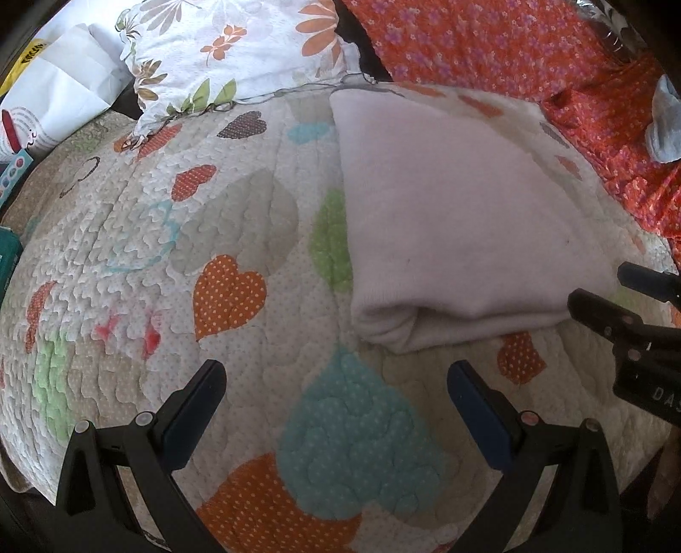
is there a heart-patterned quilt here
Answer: yes
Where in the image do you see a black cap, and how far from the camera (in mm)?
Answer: I can't tell, because I don't see any black cap.
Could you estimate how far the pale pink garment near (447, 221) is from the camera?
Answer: roughly 133 millimetres
